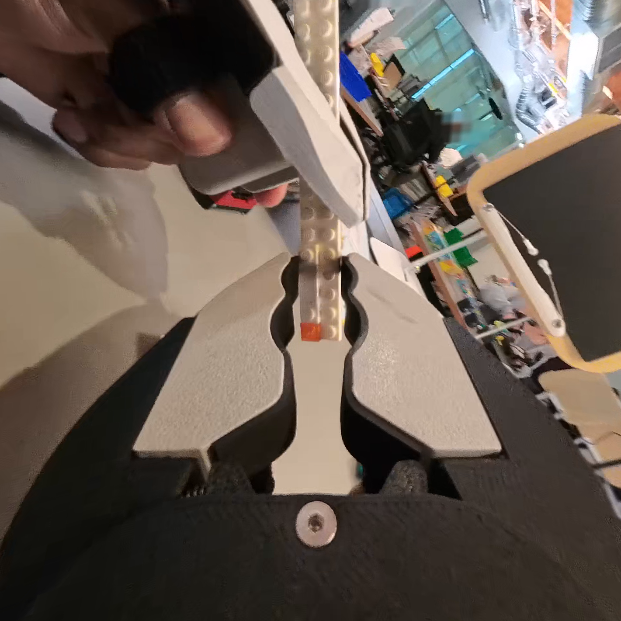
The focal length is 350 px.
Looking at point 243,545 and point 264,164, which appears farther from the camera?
point 264,164

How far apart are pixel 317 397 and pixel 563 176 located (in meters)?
0.503

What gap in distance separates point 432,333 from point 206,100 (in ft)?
0.333

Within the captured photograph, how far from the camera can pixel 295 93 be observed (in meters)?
0.101

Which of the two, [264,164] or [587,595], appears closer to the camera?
[587,595]

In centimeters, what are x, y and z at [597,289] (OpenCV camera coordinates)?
(38.4, -2.9, 45.3)

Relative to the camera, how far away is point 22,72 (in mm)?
140

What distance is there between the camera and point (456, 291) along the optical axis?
1810mm

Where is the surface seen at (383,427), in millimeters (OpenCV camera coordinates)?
(14, 22, 69)

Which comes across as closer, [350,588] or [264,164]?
[350,588]

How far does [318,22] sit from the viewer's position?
0.381ft

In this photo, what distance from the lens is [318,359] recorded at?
0.926 feet

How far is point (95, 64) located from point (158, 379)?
0.139 metres

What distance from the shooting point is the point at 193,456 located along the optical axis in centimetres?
6.6

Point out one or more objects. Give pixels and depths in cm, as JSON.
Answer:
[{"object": "long white studded plate", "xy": [319, 261], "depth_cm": 13.6}]

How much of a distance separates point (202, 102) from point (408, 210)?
14.193 feet

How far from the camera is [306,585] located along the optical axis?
0.155ft

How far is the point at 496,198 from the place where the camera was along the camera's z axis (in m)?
0.517
